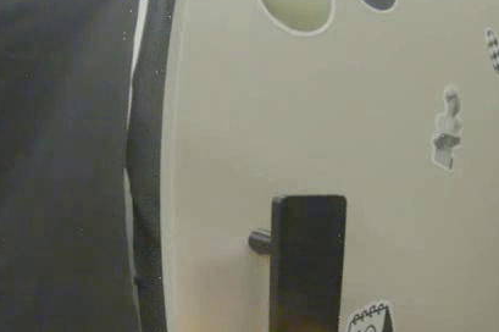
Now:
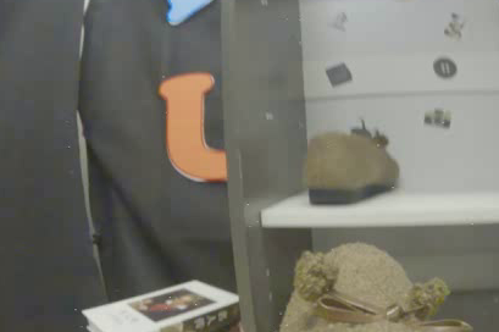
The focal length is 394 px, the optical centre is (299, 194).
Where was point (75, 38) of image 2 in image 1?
[123, 98]
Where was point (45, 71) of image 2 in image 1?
[96, 132]
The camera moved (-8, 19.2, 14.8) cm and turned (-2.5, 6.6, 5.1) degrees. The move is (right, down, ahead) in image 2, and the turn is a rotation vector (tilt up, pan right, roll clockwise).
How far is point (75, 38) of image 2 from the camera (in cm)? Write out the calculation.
In image 1: (123, 98)
Lens distortion: too large to triangulate
Depth by eye ≈ 98.0 cm
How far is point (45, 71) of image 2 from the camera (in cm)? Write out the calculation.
In image 1: (96, 132)
Lens distortion: too large to triangulate
Depth by eye ≈ 90.4 cm
